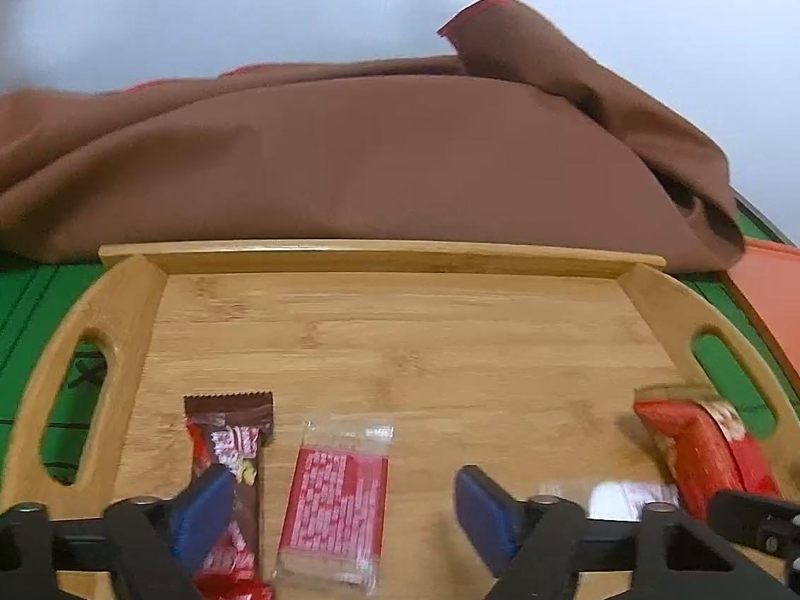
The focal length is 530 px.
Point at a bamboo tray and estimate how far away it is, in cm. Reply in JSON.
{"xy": [501, 358], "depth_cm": 26.6}
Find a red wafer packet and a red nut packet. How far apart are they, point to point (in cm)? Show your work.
Red wafer packet: at (337, 499), depth ≈ 19.2 cm
Red nut packet: at (698, 431), depth ≈ 19.2 cm
Offset across the image ≈ 15.9 cm
Depth offset = 19.2 - 19.2 = 0.0 cm
Distance = sqrt(offset across the image^2 + depth offset^2) = sqrt(15.9^2 + 0.0^2) = 15.9 cm
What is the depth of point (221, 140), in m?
0.306
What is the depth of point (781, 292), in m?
0.361
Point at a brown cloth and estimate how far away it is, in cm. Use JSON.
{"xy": [513, 138], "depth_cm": 38.2}
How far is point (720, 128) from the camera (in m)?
0.787
